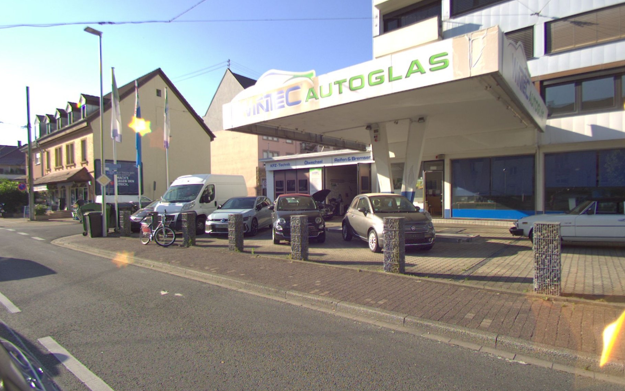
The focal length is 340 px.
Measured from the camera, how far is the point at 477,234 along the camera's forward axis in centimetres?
1222

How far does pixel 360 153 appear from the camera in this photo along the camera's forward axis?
20225mm

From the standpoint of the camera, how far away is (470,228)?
14148 mm

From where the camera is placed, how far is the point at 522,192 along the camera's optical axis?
1491cm

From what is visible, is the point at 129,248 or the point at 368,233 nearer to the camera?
the point at 368,233

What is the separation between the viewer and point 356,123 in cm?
1250

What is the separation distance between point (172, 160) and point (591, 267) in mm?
32175

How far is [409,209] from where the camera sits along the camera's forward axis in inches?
368

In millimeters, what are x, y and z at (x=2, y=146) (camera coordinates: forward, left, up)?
(62022, 57626, 8752)

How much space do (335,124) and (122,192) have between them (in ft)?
76.9

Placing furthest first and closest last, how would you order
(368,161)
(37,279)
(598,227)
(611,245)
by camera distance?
(368,161), (611,245), (598,227), (37,279)

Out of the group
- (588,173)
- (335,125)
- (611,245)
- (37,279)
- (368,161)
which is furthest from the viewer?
(368,161)

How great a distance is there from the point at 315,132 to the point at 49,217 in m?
27.5

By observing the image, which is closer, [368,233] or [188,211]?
[368,233]

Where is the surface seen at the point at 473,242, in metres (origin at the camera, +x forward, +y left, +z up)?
(10.25, -4.75, -1.35)

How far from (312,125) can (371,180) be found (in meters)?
8.42

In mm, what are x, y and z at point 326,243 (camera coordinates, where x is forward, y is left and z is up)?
(10662, -435, -1437)

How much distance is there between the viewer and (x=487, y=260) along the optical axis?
7.51m

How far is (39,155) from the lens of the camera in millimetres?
36640

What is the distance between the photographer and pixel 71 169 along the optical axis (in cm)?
3005

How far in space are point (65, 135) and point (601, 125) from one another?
1453 inches

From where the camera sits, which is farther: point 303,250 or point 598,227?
point 598,227

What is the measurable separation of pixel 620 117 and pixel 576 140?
1.38m
